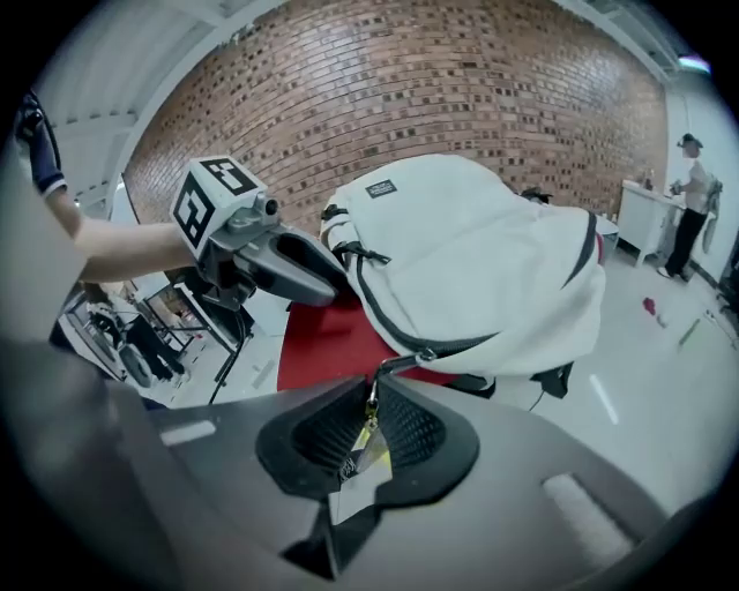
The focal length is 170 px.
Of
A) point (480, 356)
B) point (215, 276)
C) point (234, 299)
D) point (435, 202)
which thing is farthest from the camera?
point (435, 202)

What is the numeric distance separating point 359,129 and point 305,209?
0.618 meters

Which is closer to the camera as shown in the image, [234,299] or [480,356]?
[480,356]

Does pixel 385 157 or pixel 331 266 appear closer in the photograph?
pixel 331 266

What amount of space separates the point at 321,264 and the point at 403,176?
20.6 centimetres

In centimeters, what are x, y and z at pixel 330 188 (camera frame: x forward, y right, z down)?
(101.9, -27.7, -66.4)

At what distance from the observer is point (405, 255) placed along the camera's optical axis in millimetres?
205

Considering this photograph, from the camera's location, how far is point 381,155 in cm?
89.0

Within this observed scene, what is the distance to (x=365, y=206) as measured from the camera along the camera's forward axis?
0.829ft

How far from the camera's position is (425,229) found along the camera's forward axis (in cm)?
21.7

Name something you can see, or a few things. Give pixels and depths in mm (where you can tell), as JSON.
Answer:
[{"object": "person", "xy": [694, 195]}, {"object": "red cloth", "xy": [318, 341], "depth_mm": 190}, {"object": "white backpack", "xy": [484, 254]}, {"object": "yellow-white tag", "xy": [364, 456]}]

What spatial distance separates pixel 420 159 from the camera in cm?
29.6

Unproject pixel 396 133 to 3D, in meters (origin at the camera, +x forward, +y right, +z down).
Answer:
(0.806, 0.133, -0.919)

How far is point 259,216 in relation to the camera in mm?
162

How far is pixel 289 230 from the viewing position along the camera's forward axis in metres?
0.199

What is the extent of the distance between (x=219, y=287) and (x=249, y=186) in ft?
0.382

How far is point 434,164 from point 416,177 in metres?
0.061

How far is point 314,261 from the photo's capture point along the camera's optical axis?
0.213 m
